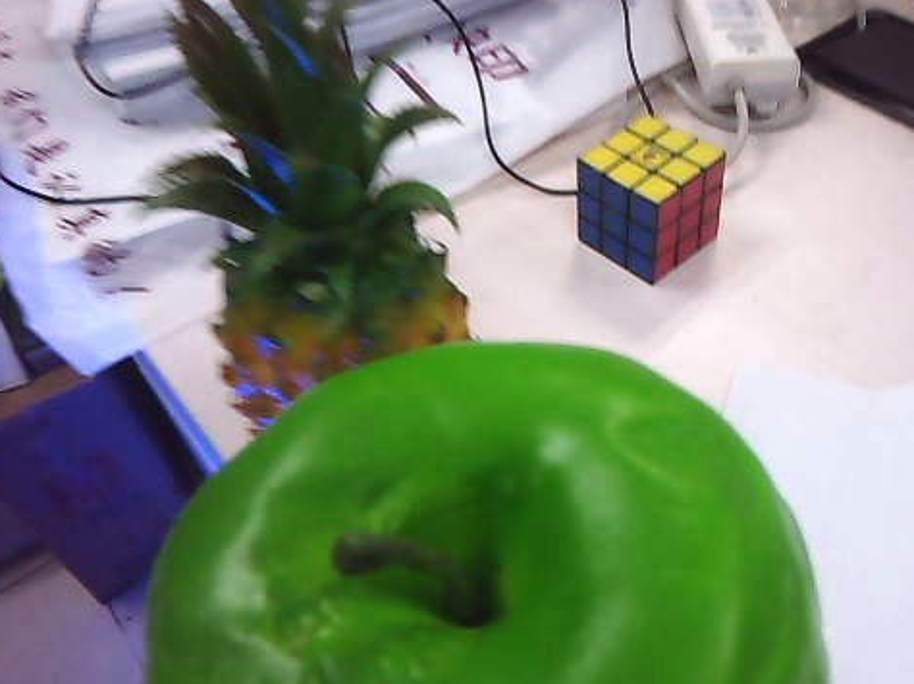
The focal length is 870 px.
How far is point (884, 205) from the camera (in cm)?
51.5
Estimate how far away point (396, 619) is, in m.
0.08
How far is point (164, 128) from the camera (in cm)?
54.6
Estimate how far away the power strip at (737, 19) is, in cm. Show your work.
Actual span ≈ 6.2 cm
Opposite edges: (686, 36), (772, 9)
Span in the image = √((772 - 686)² + (36 - 9)²) = 90 px
Depth = focal length · actual span / span in the image = 870 · 6.2 / 90 = 59.9 cm
